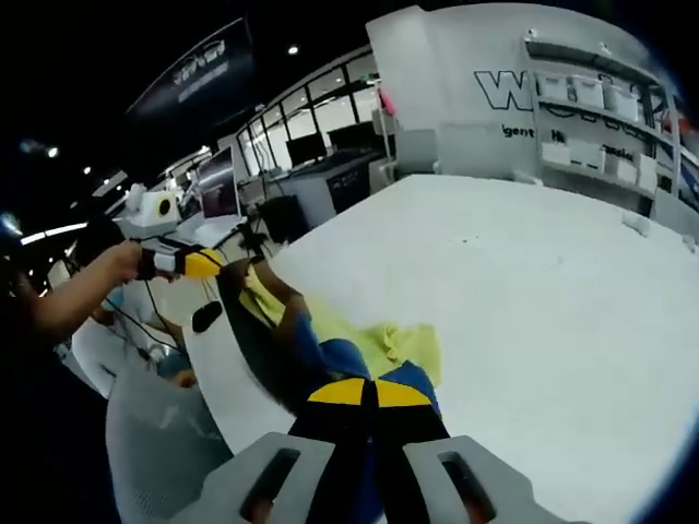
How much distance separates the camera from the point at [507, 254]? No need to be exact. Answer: 41 centimetres
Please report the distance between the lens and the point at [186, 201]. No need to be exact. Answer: 318 centimetres
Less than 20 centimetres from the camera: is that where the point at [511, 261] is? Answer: no
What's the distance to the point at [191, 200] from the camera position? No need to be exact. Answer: 320 centimetres
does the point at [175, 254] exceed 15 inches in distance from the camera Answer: no
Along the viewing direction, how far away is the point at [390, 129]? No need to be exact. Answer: 224 centimetres
